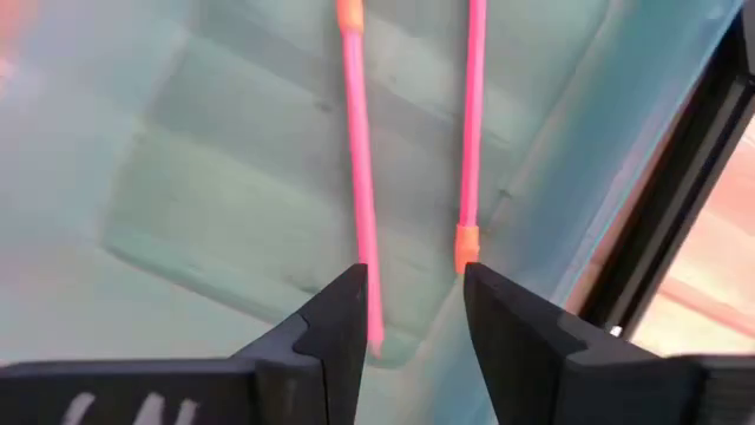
Seen from the wrist camera, the pink pencil at (366, 228) is offset from the fingertips by 0.019 meters to the left.
For the fingers to line up with the shallow teal-green plastic bin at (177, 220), the hand should shift 0.107 meters to the left.
The approach-axis offset between the TCP and the shallow teal-green plastic bin is 0.070 meters.
The pink pencil at (366, 228) appears at a camera distance of 0.190 meters.
